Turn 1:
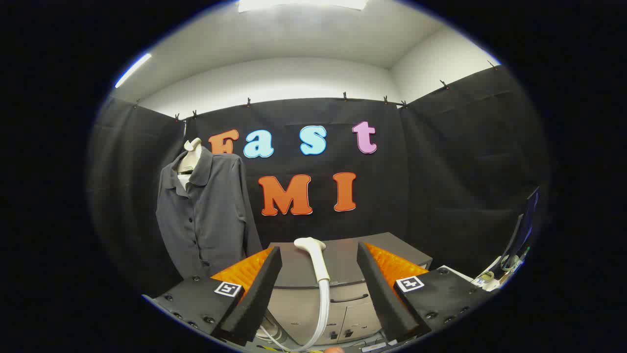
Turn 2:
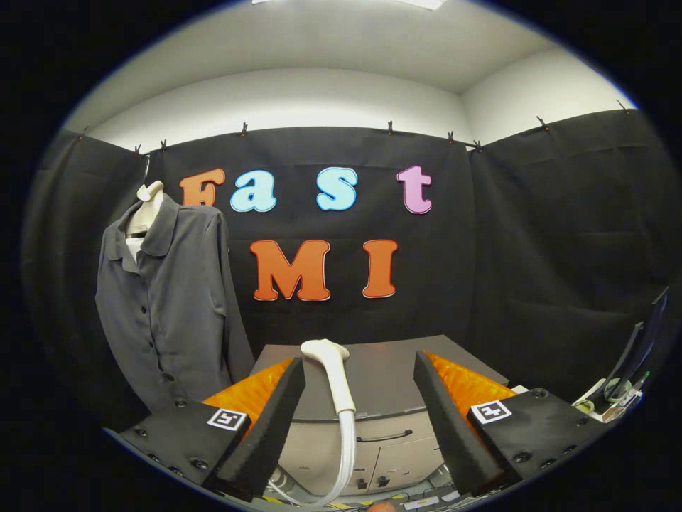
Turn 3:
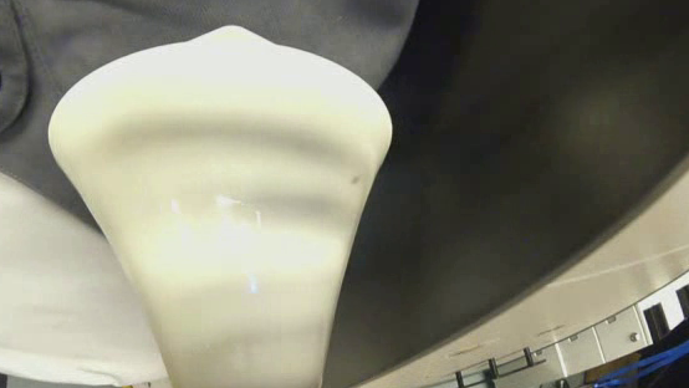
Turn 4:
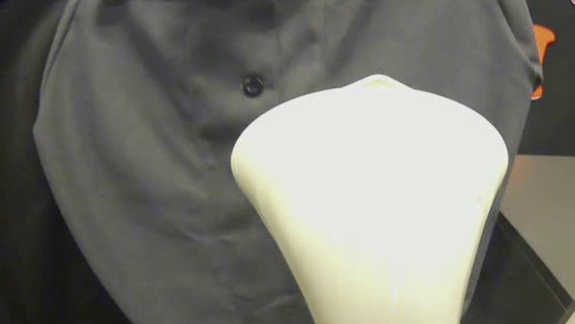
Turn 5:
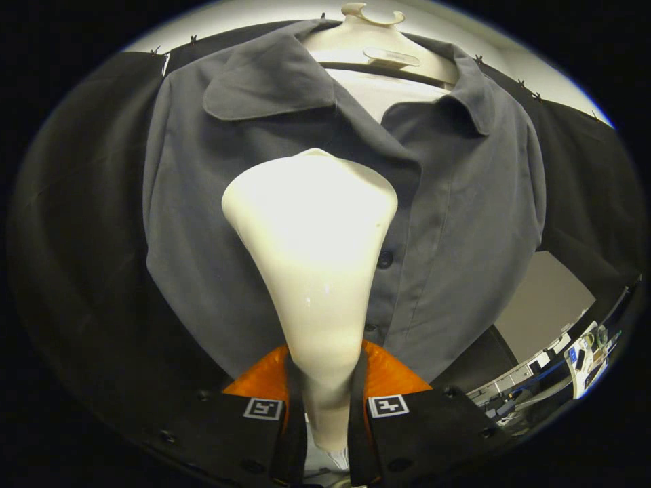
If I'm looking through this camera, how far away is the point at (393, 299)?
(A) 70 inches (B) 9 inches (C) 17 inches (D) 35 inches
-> B
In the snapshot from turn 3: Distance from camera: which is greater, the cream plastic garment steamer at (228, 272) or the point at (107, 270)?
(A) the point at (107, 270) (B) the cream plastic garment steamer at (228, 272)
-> A
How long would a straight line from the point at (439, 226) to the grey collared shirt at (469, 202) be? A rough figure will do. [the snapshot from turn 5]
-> 2 inches
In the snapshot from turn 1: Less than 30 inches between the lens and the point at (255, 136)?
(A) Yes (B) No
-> B
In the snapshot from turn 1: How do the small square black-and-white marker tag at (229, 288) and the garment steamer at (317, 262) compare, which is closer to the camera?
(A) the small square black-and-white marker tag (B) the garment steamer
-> A
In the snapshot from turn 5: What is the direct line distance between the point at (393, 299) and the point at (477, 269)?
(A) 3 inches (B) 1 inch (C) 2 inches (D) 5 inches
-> D
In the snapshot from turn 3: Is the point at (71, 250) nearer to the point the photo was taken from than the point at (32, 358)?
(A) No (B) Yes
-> B
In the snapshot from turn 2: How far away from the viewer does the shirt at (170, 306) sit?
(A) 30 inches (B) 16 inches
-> B
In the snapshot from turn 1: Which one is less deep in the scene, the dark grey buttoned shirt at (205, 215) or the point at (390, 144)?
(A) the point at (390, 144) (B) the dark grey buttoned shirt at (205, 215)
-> B
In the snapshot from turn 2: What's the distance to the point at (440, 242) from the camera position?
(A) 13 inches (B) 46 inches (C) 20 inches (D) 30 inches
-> B
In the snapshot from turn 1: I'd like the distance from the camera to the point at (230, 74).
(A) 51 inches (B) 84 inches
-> A
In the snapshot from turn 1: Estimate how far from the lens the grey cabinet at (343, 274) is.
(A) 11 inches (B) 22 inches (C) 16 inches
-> C
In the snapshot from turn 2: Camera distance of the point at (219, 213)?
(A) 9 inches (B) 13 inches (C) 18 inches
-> C
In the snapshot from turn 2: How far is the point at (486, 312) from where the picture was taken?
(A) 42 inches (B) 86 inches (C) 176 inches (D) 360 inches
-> A
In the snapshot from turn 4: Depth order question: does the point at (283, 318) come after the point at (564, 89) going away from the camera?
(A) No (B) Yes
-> A
